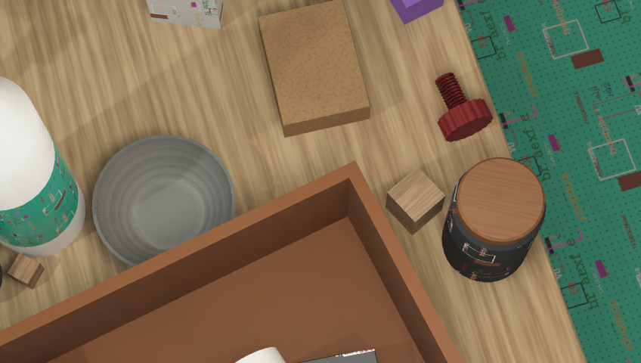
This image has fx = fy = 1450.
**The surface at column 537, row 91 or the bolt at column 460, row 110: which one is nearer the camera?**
Between the surface at column 537, row 91 and the bolt at column 460, row 110, the lens is nearest to the bolt at column 460, row 110.

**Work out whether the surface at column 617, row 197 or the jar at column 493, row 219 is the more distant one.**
Ranking the surface at column 617, row 197 and the jar at column 493, row 219 by depth, the farther comes out as the surface at column 617, row 197.

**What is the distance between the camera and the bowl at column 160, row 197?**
Along the camera's viewing axis, the bowl at column 160, row 197 is 1.33 meters out.

